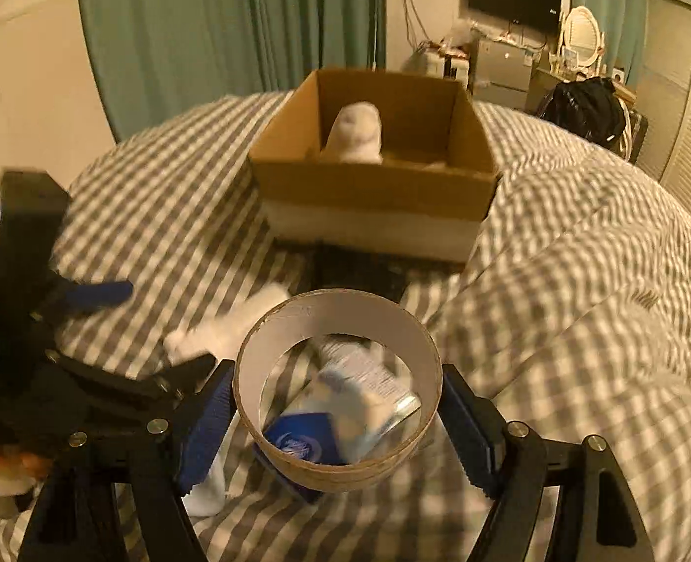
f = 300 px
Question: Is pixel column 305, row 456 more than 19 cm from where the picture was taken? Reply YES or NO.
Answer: NO.

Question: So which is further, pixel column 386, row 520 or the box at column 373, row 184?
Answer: box at column 373, row 184

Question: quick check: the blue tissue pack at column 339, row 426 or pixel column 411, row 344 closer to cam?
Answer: pixel column 411, row 344

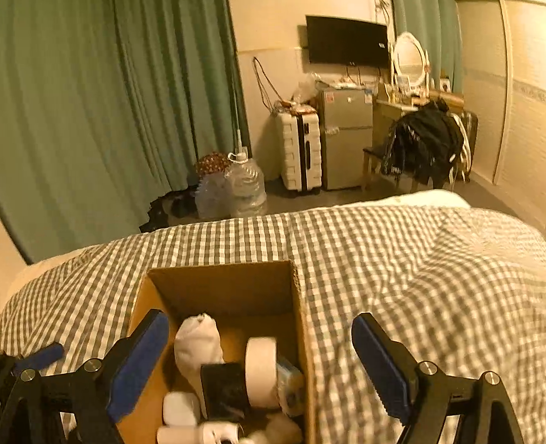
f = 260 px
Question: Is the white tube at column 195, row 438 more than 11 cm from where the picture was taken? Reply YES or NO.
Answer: YES.

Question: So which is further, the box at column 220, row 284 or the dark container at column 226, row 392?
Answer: box

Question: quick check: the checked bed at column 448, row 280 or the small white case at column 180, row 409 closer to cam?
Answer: small white case

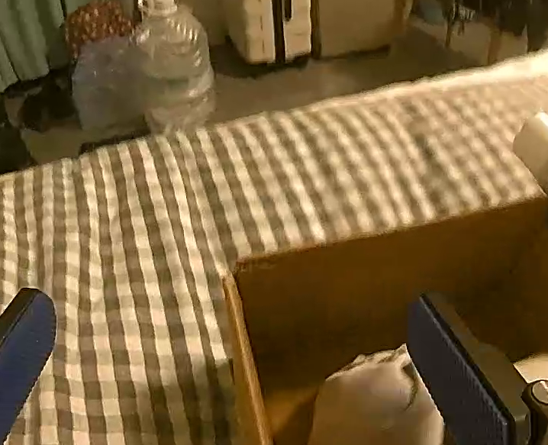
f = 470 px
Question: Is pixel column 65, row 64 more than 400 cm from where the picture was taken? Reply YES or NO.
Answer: NO.

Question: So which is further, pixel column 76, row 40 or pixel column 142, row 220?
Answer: pixel column 76, row 40

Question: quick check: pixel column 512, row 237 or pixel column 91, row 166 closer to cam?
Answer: pixel column 512, row 237

